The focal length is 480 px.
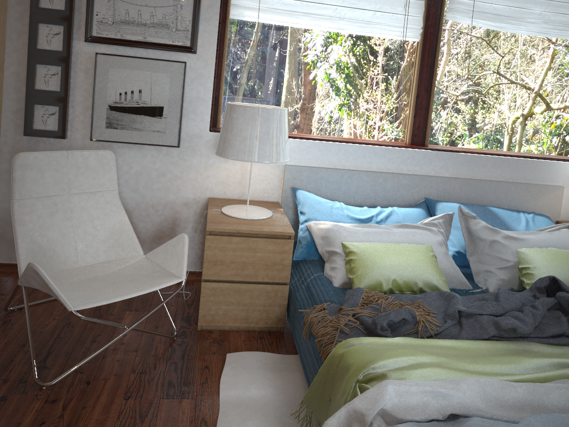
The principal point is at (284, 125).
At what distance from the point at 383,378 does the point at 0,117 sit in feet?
4.43

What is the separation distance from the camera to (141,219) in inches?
114

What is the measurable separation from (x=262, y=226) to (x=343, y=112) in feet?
3.46

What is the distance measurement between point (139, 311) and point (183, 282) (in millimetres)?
534

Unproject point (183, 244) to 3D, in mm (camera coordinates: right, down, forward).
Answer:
(-467, 553, 2245)

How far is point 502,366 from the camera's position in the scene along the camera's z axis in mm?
1583

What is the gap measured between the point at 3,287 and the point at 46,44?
1.33m

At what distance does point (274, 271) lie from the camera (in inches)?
93.1

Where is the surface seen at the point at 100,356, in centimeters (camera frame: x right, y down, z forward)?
(-78, 98, 206)

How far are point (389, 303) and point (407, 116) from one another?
149 cm

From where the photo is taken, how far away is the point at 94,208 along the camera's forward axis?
7.94ft

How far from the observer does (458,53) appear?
3206 mm

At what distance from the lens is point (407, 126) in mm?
3204

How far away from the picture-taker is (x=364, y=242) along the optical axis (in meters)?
2.45

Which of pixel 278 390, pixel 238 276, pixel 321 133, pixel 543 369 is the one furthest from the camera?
pixel 321 133

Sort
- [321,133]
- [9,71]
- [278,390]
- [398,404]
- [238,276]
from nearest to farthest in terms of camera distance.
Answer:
[398,404]
[278,390]
[238,276]
[9,71]
[321,133]

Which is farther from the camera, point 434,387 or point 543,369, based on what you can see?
point 543,369

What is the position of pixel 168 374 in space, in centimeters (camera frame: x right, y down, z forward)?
(-48, 102, 198)

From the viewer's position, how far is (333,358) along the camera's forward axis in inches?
64.8

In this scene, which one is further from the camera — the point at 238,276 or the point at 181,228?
the point at 181,228

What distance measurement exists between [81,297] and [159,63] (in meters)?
1.35

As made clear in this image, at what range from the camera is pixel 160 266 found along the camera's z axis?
228cm

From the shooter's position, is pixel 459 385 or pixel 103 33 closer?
pixel 459 385
